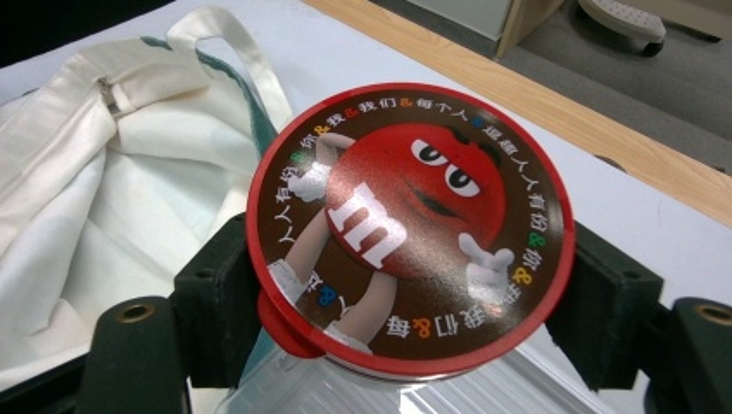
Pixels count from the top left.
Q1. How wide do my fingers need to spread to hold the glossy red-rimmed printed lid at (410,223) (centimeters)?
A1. 6.7

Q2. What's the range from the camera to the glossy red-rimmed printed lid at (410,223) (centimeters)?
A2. 7.9

